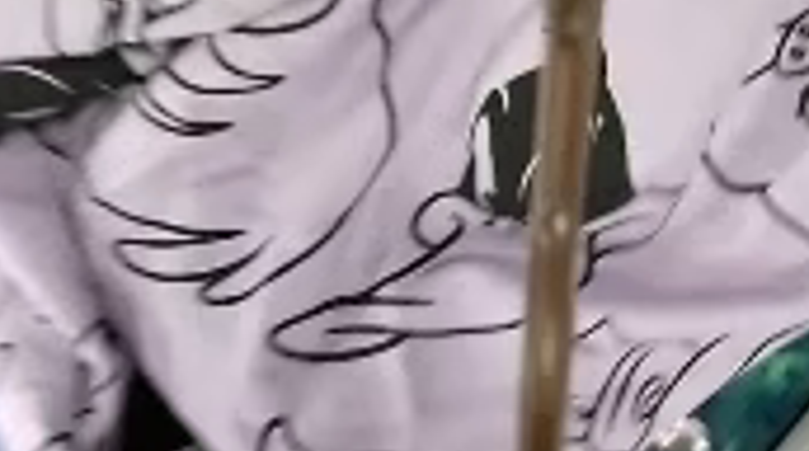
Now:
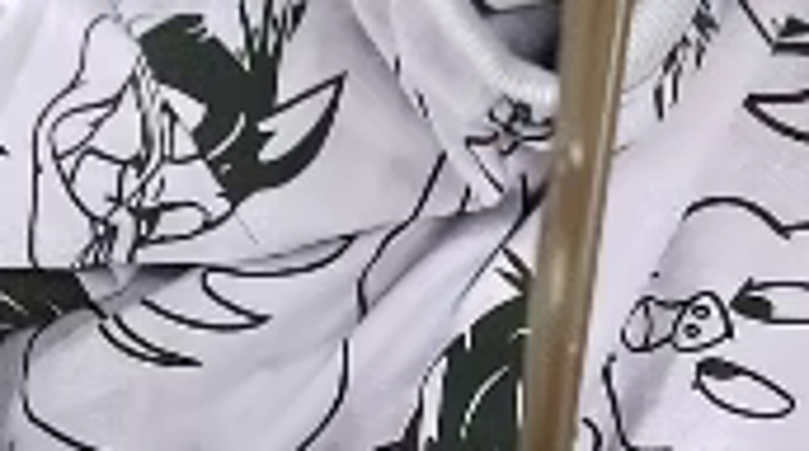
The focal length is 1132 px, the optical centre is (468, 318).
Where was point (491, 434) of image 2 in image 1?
hidden
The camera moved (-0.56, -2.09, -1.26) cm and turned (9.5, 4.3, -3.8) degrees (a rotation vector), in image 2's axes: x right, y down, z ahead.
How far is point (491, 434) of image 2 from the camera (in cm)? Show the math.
In image 1: hidden, so can't triangulate
Estimated depth ≈ 33.5 cm
